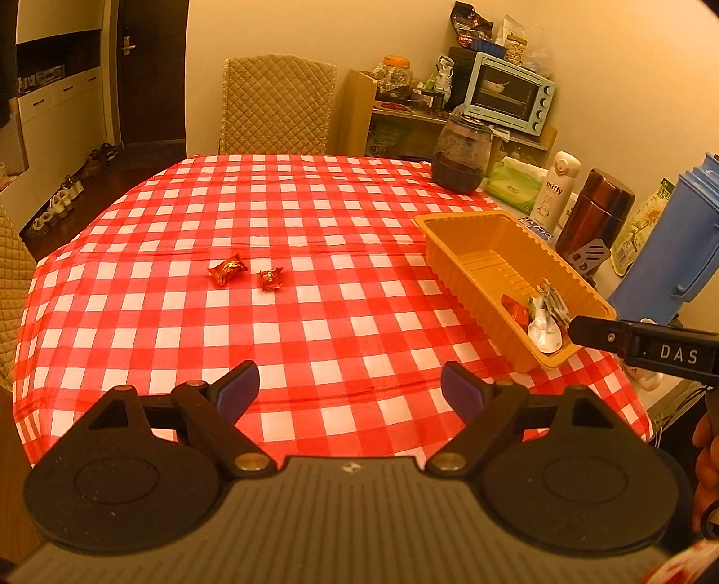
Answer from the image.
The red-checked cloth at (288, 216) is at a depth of 52.3 cm.
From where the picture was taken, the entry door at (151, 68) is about 208.7 cm away.
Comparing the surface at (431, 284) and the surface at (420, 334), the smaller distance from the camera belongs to the surface at (420, 334).
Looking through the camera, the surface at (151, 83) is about 218.2 cm away.
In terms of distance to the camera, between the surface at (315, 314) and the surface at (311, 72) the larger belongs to the surface at (311, 72).
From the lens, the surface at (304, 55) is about 117.6 cm away.
